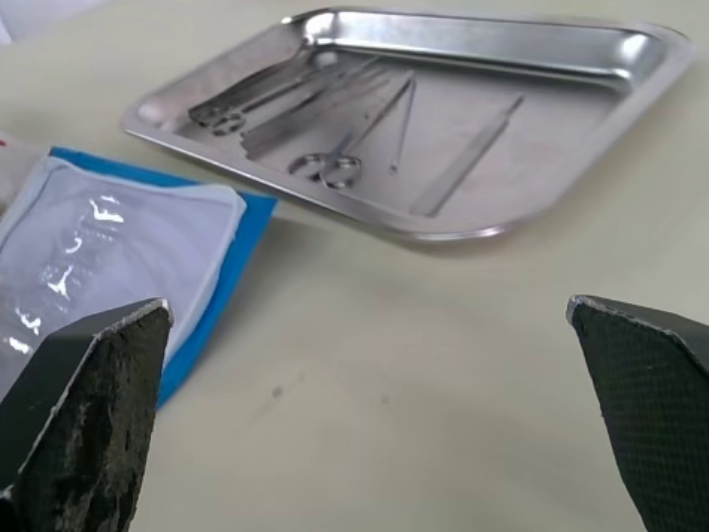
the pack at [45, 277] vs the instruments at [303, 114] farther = the instruments
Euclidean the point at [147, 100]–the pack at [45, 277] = 172mm
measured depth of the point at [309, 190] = 277mm
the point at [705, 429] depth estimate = 69mm
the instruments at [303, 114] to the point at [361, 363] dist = 227mm
